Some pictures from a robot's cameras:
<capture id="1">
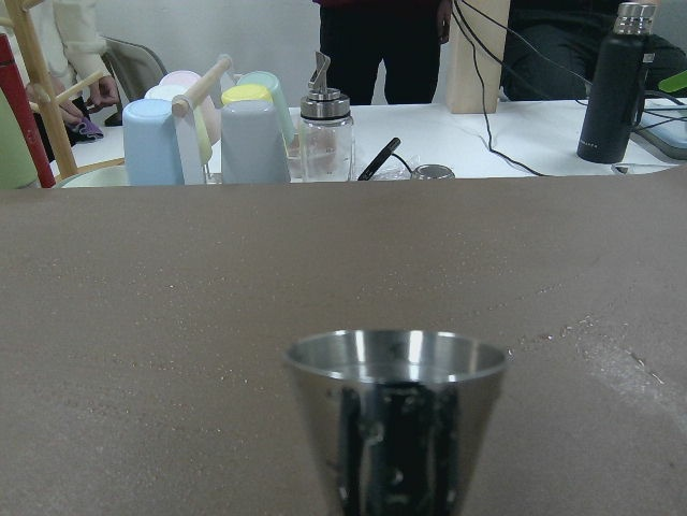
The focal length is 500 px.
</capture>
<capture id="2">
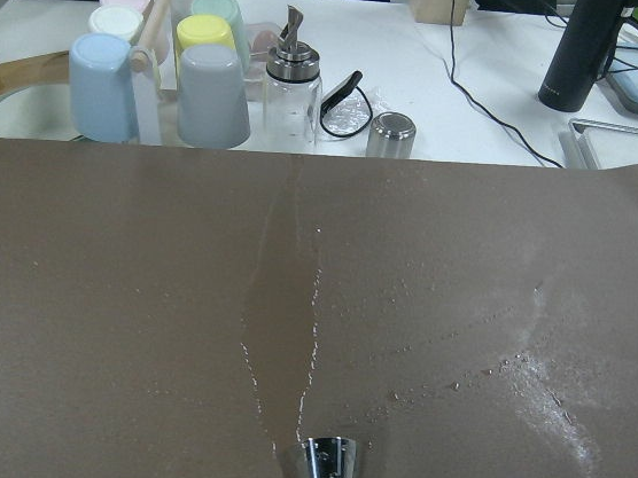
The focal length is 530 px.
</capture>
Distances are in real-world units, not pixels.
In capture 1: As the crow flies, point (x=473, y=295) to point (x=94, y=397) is 224 mm.
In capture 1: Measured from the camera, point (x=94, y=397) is 251 mm away.
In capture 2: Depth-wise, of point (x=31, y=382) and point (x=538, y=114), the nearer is point (x=31, y=382).
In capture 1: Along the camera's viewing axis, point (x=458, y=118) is 1011 mm out.
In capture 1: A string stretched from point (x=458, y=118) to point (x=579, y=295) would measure 764 mm.
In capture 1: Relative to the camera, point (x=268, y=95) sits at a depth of 565 mm.
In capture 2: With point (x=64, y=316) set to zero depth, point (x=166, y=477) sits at -66 mm.
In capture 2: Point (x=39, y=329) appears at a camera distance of 345 mm.
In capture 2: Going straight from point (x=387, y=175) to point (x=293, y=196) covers 95 mm.
